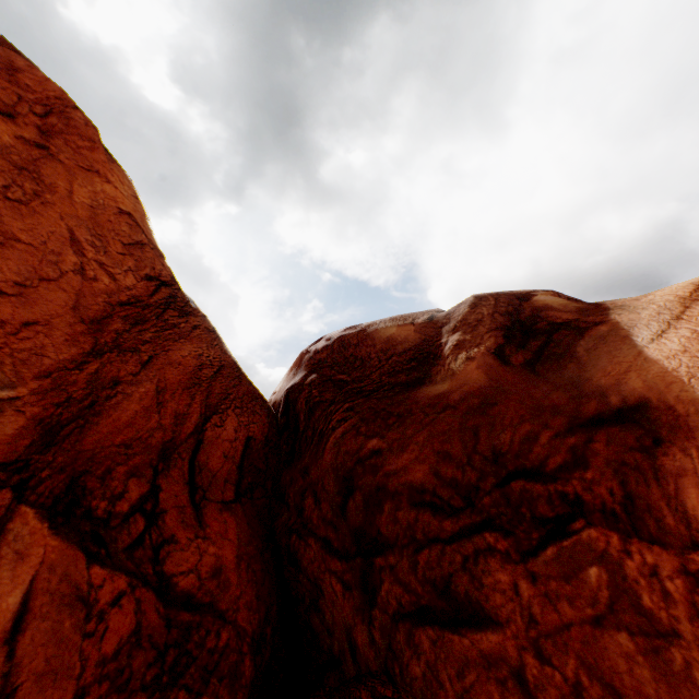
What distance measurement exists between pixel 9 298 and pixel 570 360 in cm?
1200

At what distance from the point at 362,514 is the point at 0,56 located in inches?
549

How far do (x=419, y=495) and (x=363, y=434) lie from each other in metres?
2.42

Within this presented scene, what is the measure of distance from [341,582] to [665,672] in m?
5.80

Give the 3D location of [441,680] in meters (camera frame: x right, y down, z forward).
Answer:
(1.62, 5.83, 6.15)

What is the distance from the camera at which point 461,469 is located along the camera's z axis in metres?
7.35

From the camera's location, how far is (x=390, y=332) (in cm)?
1252

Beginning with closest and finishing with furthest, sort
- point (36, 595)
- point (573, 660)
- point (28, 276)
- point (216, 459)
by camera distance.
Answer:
point (36, 595) → point (573, 660) → point (28, 276) → point (216, 459)

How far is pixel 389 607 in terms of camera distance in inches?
282

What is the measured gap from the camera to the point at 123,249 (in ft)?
30.7

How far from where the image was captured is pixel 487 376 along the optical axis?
8.52m

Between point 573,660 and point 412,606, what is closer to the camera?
point 573,660

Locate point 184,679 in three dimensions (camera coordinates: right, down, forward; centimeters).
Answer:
(-288, 575, 608)

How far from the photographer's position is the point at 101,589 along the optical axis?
17.7ft

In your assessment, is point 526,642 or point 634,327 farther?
point 634,327

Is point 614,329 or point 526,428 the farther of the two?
point 614,329

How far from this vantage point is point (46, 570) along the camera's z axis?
489cm

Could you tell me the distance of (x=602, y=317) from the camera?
8.37 meters

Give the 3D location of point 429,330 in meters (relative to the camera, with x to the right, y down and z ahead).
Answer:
(2.64, -0.63, 11.50)

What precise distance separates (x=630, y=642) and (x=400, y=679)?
13.3ft

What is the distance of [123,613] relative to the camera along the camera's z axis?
563cm

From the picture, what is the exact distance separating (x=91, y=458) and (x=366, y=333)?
898cm

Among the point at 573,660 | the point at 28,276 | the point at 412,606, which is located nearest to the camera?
the point at 573,660
